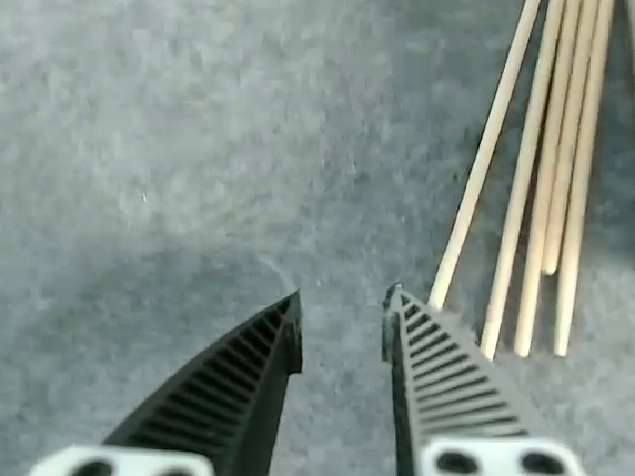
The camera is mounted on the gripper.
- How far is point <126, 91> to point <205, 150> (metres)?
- 0.048 m
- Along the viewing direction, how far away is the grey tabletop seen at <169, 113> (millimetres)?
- 223 mm
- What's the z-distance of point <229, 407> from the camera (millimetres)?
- 94 mm
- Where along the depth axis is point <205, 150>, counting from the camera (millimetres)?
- 219 mm
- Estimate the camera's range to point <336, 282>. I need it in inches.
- 8.1 in
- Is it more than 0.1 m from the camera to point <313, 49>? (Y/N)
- Y
